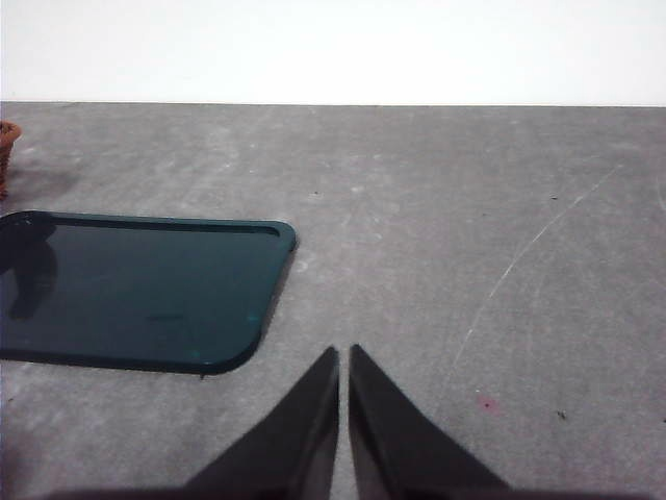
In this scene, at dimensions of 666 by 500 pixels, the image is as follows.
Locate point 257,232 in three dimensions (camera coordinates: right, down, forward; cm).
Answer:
(-7.0, -1.3, 39.3)

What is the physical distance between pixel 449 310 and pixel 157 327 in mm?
188

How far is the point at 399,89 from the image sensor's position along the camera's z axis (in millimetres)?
668

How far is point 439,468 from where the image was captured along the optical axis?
2.76 inches

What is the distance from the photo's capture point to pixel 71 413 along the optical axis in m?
0.25

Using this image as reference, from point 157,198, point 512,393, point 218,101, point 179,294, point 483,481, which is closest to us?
point 483,481

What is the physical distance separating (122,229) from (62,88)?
46.3cm

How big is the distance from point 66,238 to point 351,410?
0.37 meters

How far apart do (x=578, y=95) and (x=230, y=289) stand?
22.29 inches

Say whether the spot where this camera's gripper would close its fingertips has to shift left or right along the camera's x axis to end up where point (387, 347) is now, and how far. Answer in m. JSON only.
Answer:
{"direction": "right", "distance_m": 0.027}

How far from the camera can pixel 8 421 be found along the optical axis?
247 mm

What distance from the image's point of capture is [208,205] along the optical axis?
0.44 m

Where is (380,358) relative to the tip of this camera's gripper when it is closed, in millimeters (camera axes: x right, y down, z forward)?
(22, 35, 154)

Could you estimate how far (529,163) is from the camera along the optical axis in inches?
19.87

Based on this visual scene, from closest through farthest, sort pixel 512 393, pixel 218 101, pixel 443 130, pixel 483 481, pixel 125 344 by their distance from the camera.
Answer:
pixel 483 481 < pixel 512 393 < pixel 125 344 < pixel 443 130 < pixel 218 101

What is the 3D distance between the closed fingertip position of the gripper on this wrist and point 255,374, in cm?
16.0

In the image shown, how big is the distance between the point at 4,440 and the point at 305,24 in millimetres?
577

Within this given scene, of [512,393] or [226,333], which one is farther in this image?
[226,333]

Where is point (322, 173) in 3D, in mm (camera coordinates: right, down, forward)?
(-20, -80, 497)

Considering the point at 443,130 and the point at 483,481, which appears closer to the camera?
the point at 483,481

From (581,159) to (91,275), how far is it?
1.588 ft

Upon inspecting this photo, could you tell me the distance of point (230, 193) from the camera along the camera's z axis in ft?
1.51

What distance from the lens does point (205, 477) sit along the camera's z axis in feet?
0.23

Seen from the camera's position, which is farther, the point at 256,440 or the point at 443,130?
the point at 443,130

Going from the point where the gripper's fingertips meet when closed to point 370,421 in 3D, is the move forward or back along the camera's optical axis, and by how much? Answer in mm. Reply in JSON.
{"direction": "back", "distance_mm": 38}

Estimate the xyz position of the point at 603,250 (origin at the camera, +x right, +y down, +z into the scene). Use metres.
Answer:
(0.202, 0.001, 0.364)

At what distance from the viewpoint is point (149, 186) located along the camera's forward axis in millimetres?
477
